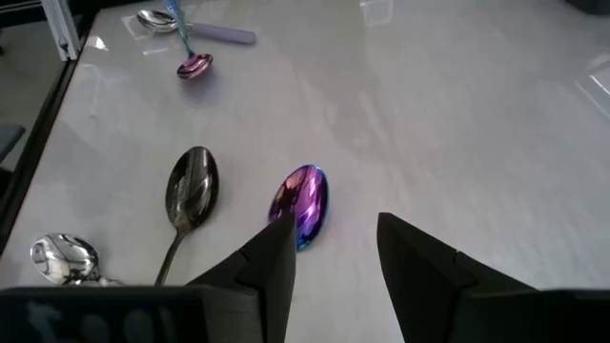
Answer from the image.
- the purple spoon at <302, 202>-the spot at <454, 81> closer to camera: The purple spoon at <302, 202>
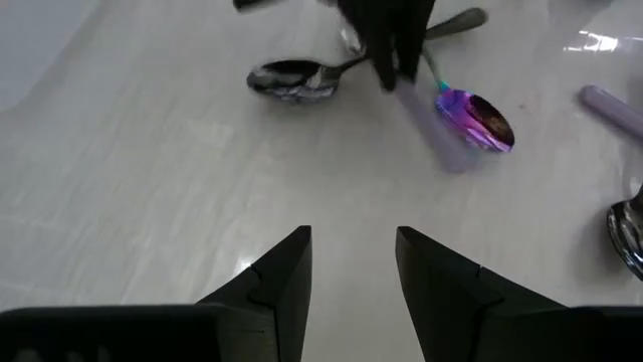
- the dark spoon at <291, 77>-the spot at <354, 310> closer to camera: The spot at <354, 310>
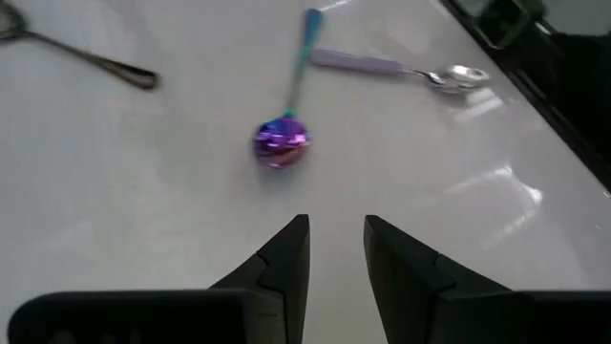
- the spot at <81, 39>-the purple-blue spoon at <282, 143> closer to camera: The purple-blue spoon at <282, 143>
